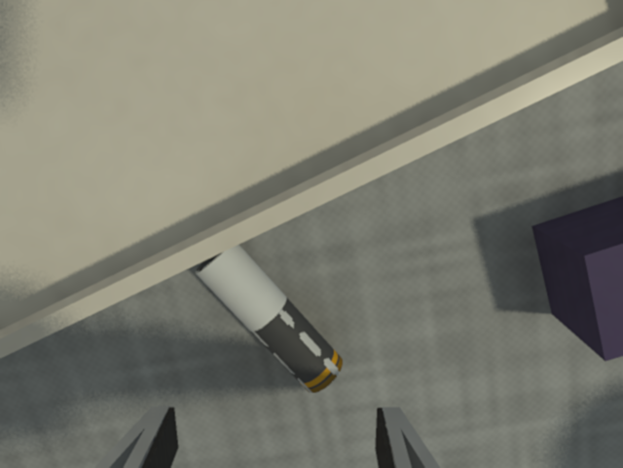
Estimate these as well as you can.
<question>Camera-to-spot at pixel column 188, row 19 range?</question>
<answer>0.116 metres</answer>
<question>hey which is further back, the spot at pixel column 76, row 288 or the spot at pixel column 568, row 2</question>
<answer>the spot at pixel column 76, row 288</answer>
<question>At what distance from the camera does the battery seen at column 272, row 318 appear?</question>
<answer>0.128 metres</answer>
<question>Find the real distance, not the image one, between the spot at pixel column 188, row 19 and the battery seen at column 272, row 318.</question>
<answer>0.081 metres</answer>
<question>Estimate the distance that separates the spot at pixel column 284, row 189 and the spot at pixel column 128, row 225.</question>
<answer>0.046 metres</answer>
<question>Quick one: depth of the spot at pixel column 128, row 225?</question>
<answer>0.131 metres</answer>
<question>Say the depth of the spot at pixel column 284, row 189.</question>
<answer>0.128 metres</answer>
